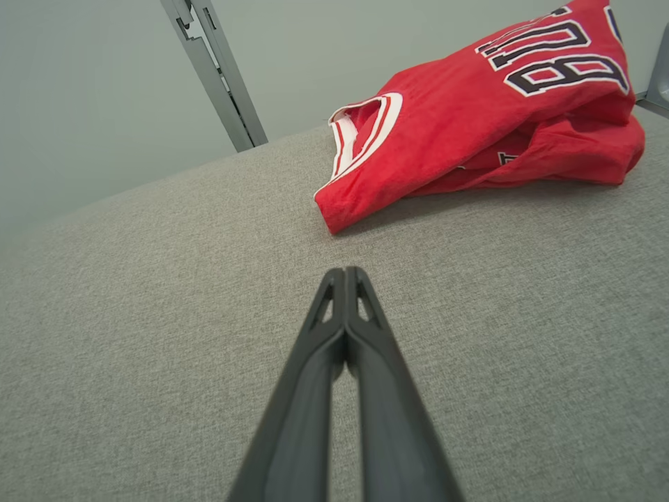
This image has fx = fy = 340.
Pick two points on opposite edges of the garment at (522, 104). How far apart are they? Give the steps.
Real span ~ 20.3 cm
Edges: (335, 137), (631, 86)
Apparent span = sqrt((631 - 335)**2 + (137 - 86)**2) = 300 px
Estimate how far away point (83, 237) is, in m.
0.351
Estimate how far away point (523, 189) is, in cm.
23.4
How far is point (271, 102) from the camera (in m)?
0.675
